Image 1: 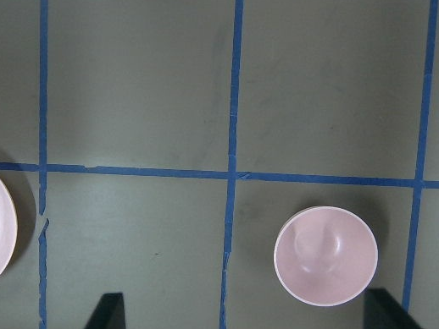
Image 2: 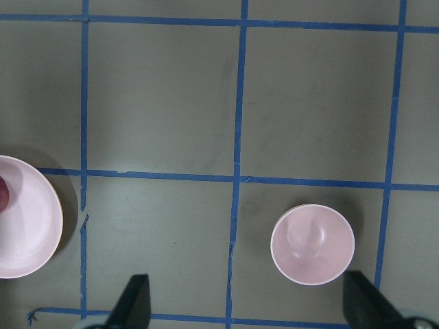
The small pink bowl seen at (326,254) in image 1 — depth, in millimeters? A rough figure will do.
515
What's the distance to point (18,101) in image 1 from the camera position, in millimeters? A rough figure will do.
494
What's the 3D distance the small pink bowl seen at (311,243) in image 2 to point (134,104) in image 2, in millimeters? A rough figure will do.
355
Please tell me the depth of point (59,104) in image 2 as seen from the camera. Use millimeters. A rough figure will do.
498
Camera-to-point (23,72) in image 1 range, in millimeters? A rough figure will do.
490
